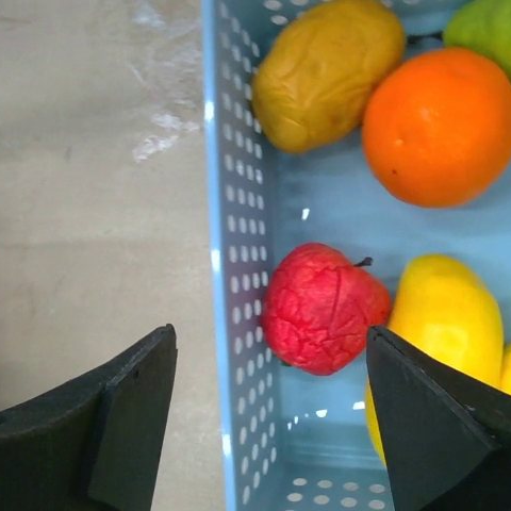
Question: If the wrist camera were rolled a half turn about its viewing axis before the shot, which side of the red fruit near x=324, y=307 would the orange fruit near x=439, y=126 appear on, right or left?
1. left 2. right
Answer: 1.

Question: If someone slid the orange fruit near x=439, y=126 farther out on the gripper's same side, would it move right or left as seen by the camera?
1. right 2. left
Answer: 1.

